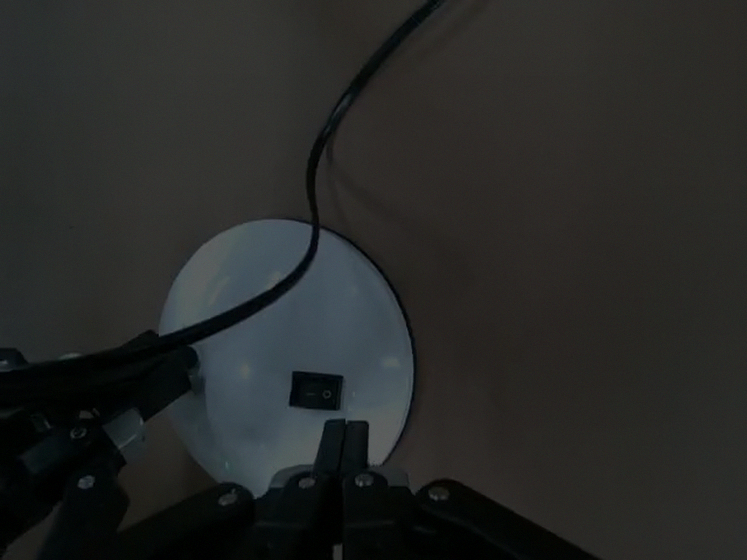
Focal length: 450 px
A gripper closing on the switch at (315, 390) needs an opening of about 0.6 inches.
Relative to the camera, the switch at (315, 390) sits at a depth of 8.0 inches.
